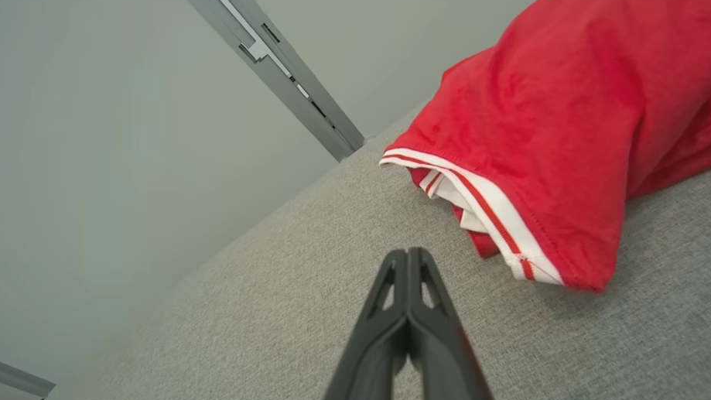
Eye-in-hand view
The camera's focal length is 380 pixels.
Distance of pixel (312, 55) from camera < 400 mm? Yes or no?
No
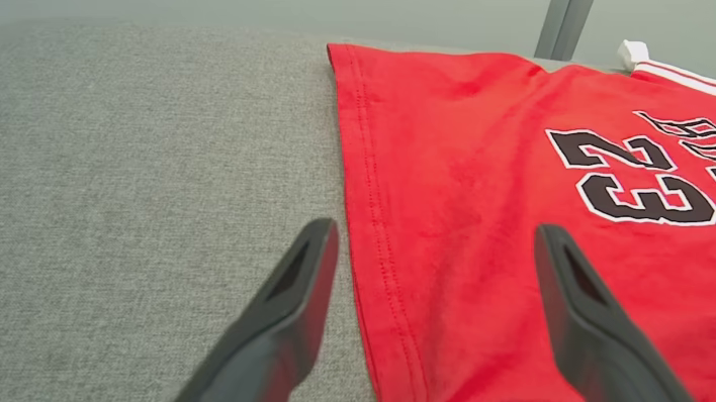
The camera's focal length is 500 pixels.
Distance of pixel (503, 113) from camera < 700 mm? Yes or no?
Yes
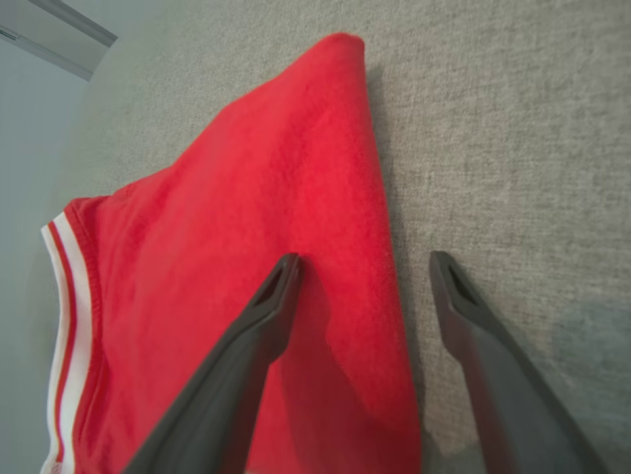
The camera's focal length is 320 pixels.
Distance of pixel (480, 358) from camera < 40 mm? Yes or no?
No
